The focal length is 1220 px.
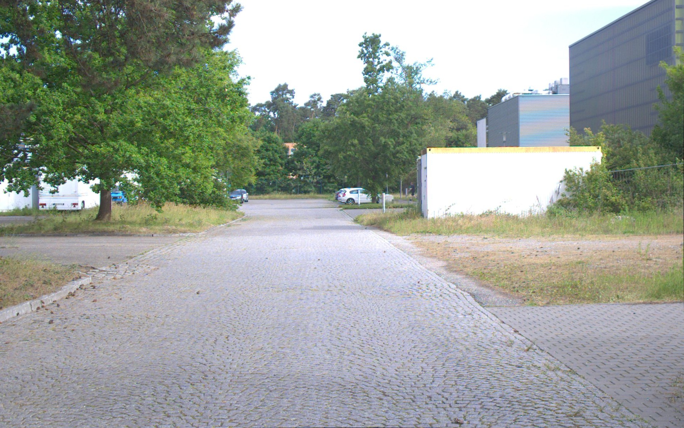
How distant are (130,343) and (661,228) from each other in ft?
88.5

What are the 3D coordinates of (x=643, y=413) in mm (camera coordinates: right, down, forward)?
(2089, 1395, 8400)

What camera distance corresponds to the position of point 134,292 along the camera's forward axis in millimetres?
18229

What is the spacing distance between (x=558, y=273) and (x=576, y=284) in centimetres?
296

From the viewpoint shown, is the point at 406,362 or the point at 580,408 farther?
the point at 406,362

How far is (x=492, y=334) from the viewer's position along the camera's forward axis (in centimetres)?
1268

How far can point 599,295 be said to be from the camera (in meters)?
16.8

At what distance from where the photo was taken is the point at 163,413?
8273mm

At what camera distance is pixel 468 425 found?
775cm

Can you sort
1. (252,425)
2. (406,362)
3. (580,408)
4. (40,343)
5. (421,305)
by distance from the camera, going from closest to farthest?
1. (252,425)
2. (580,408)
3. (406,362)
4. (40,343)
5. (421,305)

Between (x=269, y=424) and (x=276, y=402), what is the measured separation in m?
0.78

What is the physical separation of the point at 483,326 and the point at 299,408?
5.15 m

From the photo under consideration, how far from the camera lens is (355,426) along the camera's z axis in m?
7.88

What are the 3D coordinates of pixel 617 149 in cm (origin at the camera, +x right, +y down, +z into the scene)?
(978, -211, 4297)

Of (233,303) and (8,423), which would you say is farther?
(233,303)

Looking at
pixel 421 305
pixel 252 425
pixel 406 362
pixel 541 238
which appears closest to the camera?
pixel 252 425

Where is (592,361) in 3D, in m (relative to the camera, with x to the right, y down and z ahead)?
(2.25, 1.34, 10.86)

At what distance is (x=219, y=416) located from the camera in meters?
8.17

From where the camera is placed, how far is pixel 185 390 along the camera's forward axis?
9.17m

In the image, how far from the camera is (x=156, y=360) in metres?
10.8

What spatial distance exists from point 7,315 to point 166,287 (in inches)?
187

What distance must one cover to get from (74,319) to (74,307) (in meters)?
1.99

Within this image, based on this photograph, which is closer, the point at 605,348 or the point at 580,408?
the point at 580,408
